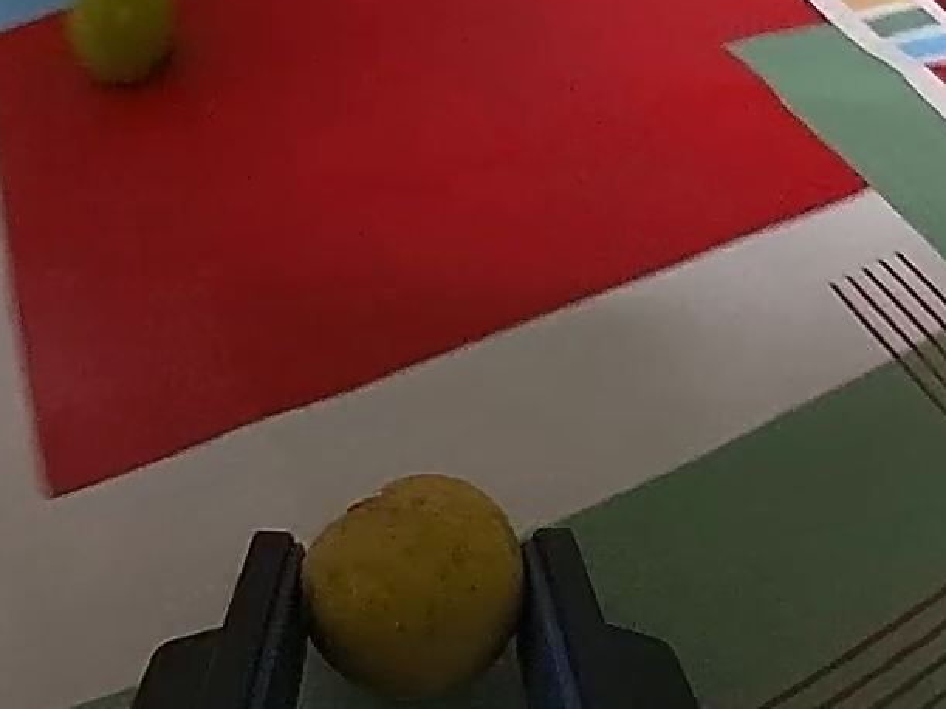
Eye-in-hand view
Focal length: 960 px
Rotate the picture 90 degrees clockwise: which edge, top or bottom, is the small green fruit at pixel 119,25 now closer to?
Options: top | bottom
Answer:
top
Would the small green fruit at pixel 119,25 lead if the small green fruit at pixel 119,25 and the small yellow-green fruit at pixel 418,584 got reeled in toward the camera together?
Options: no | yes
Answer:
no
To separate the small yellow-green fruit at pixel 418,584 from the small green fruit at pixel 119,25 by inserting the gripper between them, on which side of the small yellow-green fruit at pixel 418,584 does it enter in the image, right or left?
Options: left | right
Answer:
left
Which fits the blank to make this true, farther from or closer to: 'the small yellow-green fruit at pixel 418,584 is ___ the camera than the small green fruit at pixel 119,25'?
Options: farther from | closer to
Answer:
closer to
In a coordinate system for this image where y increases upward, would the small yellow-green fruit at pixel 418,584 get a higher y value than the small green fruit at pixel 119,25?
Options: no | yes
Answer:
no
